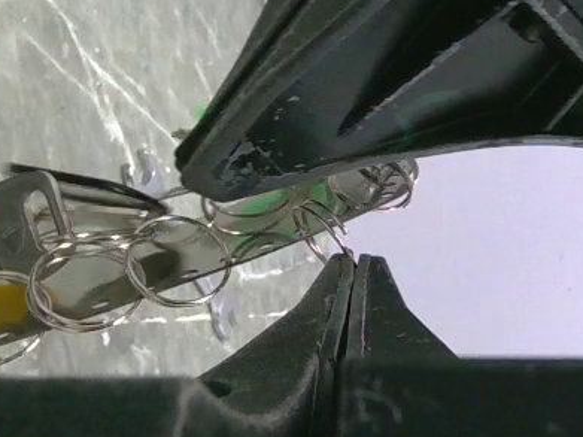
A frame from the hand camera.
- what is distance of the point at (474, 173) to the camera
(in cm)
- about 76.2 centimetres
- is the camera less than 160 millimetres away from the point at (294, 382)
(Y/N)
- Y
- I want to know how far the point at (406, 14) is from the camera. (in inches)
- about 5.1 inches
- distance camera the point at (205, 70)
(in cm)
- about 52.2 centimetres
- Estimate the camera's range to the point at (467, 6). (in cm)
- about 12.6 centimetres
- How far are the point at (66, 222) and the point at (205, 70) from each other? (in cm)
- about 38.6 centimetres
